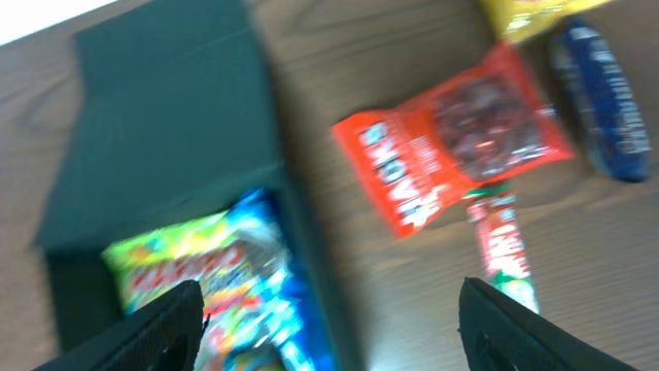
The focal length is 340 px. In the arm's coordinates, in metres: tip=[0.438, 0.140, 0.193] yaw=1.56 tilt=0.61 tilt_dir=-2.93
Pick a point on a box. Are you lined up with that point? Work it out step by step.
Box: at (175, 142)
Going straight down, the gripper lands at: (362, 261)
Gap right in the image ≈ -0.146 m
Gap up in the image ≈ 0.094 m
Image right, in the arm's axes = (cos(yaw), sin(yaw)) = (cos(1.56), sin(1.56)) = (0.011, 1.000)
Image up, in the arm's axes = (-sin(yaw), cos(yaw)) = (-1.000, 0.011)
Move = gap right × image right + gap up × image up = -0.146 × (0.011, 1.000) + 0.094 × (-1.000, 0.011) = (-0.096, -0.145) m
Target = tip + move = (0.438, 0.140) + (-0.096, -0.145) = (0.342, -0.005) m
Distance to move = √((-0.096)² + (-0.145)²) = 0.174 m
Lined up (within 0.02 m)? 0.174 ≥ 0.02, so no
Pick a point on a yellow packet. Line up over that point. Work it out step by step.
Yellow packet: at (520, 17)
Going straight down, the gripper lands at: (362, 261)
Gap right in the image ≈ 0.137 m
Gap up in the image ≈ 0.206 m
Image right, in the arm's axes = (cos(yaw), sin(yaw)) = (cos(1.56), sin(1.56)) = (0.011, 1.000)
Image up, in the arm's axes = (-sin(yaw), cos(yaw)) = (-1.000, 0.011)
Move = gap right × image right + gap up × image up = 0.137 × (0.011, 1.000) + 0.206 × (-1.000, 0.011) = (-0.204, 0.139) m
Target = tip + move = (0.438, 0.140) + (-0.204, 0.139) = (0.234, 0.279) m
Distance to move = √((-0.204)² + 0.139²) = 0.247 m
Lined up before the move (within 0.02 m)? 0.247 ≥ 0.02, so no
